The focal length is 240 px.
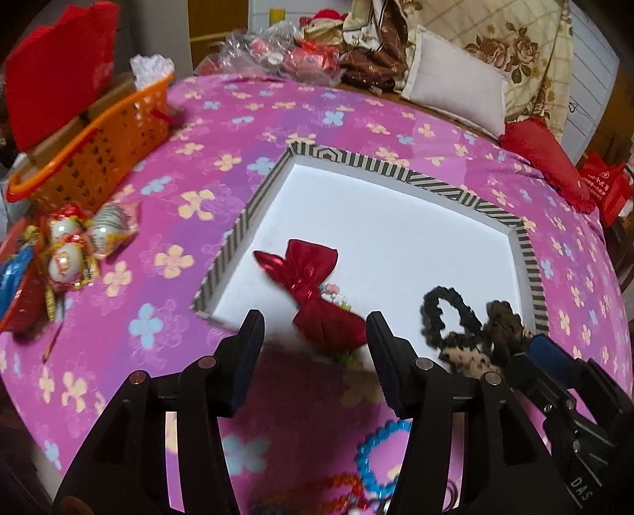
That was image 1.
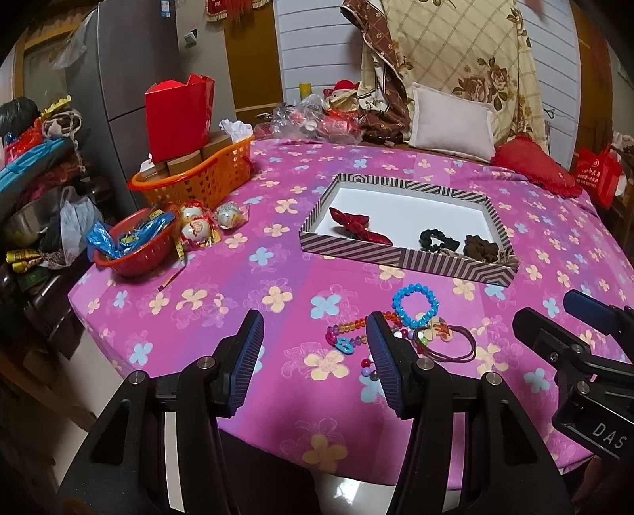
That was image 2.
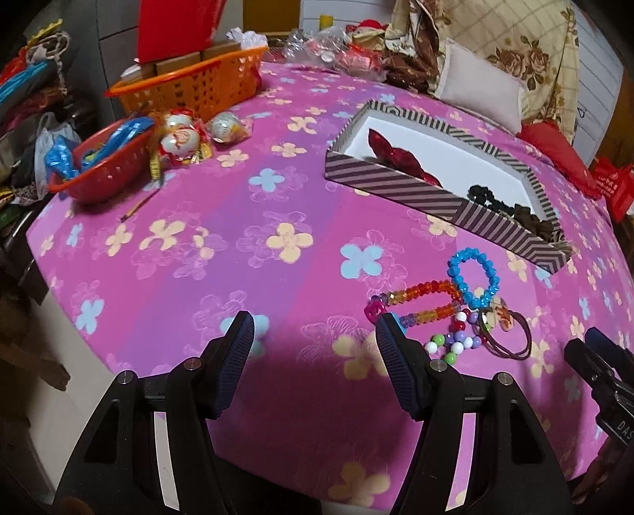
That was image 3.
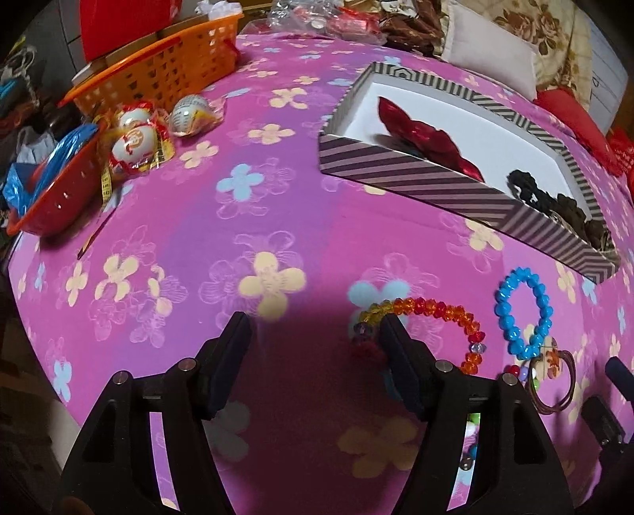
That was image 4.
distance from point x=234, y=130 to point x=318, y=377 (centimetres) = 23.5
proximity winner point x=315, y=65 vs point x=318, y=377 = point x=318, y=377
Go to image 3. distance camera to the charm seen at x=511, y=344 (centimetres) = 15.4
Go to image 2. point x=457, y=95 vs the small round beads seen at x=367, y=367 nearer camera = small round beads seen at x=367, y=367
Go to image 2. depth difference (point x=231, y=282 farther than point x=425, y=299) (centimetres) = 5.0
